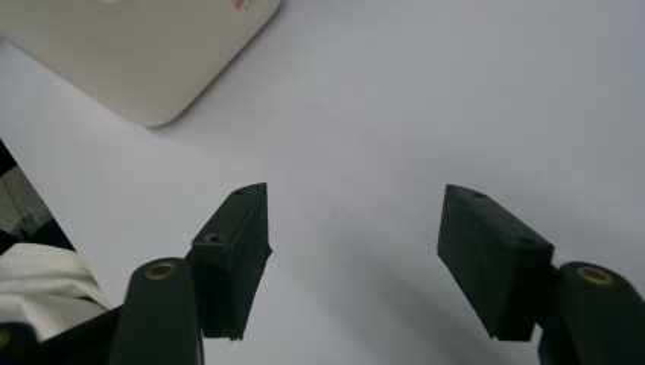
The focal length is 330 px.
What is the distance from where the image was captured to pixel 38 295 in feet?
0.96

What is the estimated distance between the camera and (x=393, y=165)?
182 millimetres

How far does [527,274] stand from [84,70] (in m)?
0.23

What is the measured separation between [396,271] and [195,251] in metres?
0.11

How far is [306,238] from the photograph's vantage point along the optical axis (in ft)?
0.59

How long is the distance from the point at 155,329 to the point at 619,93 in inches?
8.67

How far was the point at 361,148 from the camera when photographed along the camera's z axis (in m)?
0.19

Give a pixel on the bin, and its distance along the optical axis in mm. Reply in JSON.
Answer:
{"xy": [143, 46], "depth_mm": 198}

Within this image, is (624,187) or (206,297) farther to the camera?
(624,187)

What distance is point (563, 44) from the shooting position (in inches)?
7.29

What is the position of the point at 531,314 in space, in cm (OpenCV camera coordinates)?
(4.5, 2.9, 7.1)

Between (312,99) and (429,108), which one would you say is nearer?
(429,108)

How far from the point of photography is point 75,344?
0.06 m

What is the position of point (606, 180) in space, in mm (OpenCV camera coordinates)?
(131, -1, 151)

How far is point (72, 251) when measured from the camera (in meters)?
0.33

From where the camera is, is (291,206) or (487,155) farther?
(291,206)

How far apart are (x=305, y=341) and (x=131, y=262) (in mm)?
126

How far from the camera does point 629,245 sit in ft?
0.45
